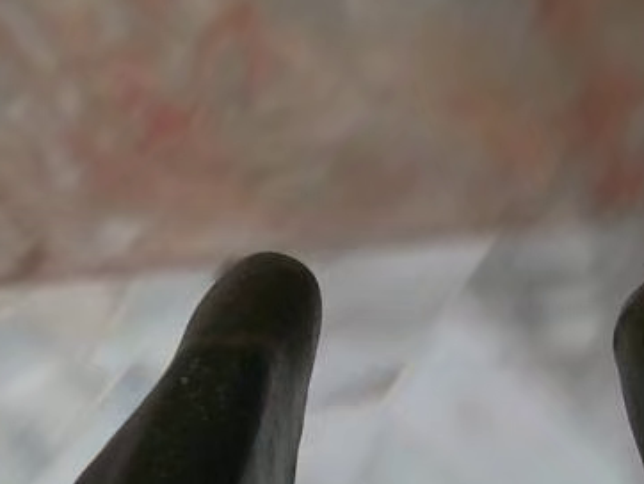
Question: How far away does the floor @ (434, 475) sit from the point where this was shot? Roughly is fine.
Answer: about 65 centimeters

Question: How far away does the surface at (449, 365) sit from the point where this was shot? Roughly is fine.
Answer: about 69 centimeters

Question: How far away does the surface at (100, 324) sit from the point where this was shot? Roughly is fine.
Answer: about 82 centimeters

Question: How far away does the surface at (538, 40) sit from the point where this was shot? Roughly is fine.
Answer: about 30 centimeters

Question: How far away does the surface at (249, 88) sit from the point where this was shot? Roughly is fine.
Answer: about 33 centimeters

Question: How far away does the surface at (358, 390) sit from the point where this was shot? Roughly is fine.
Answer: about 70 centimeters

